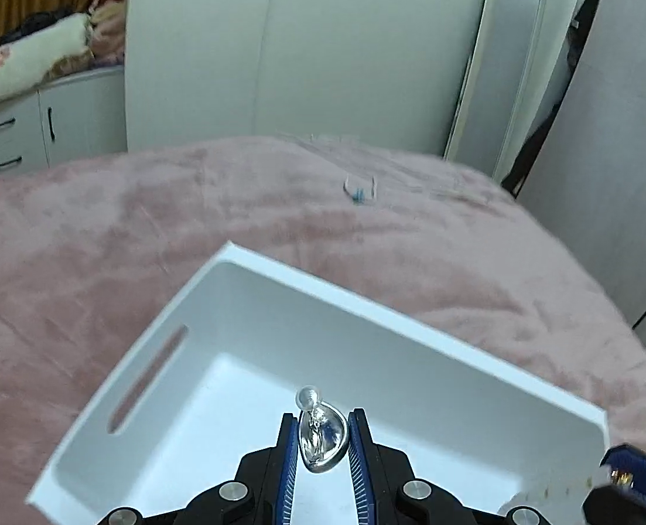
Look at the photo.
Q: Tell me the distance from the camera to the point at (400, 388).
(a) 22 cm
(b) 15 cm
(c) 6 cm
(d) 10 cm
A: (a)
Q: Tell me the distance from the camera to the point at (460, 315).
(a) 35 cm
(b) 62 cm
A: (a)
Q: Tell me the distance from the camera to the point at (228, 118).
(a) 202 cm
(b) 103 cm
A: (b)
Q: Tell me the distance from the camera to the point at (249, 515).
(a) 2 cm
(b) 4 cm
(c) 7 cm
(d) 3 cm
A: (c)
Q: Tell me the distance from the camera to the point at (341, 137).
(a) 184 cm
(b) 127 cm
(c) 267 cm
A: (b)
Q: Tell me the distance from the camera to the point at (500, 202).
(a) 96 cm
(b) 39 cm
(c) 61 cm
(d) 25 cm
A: (c)
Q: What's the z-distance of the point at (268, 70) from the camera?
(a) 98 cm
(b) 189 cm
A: (a)
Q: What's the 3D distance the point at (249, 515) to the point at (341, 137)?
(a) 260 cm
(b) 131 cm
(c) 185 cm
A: (b)
